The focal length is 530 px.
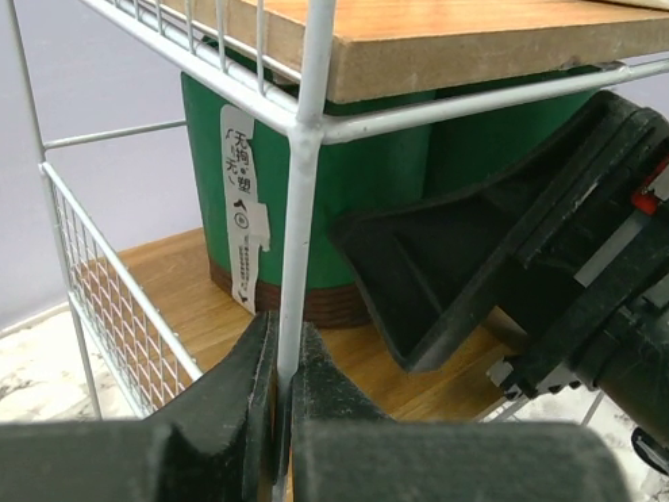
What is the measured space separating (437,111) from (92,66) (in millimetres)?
524

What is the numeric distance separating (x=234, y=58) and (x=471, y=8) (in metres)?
0.049

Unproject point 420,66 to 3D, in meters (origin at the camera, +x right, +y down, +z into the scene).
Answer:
(0.014, -0.029, 0.085)

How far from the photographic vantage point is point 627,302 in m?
0.164

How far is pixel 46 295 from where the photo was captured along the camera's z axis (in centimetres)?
58.7

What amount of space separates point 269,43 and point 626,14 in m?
0.090

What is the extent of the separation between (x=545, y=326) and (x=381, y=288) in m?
0.059

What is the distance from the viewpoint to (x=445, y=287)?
181 mm

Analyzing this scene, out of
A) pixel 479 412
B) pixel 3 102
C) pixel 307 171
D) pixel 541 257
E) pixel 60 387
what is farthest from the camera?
pixel 60 387

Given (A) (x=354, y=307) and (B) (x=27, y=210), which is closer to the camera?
(A) (x=354, y=307)

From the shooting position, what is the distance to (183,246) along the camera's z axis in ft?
1.011

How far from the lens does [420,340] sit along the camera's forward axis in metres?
0.178

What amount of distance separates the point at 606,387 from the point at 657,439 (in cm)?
2.0

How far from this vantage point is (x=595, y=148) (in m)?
0.140

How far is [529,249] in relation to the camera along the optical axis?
15.2cm

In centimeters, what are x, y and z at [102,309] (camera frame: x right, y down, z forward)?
(-11.8, 2.9, 26.2)

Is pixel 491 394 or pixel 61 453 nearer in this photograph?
pixel 61 453

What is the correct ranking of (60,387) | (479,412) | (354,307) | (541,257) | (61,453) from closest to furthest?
(61,453), (541,257), (479,412), (354,307), (60,387)

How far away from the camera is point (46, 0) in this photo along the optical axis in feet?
1.514

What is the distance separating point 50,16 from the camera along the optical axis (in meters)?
0.470

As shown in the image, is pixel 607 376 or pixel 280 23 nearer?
pixel 280 23

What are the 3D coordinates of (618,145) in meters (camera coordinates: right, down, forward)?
(0.072, -0.027, 0.136)

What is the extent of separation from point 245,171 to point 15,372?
428 mm
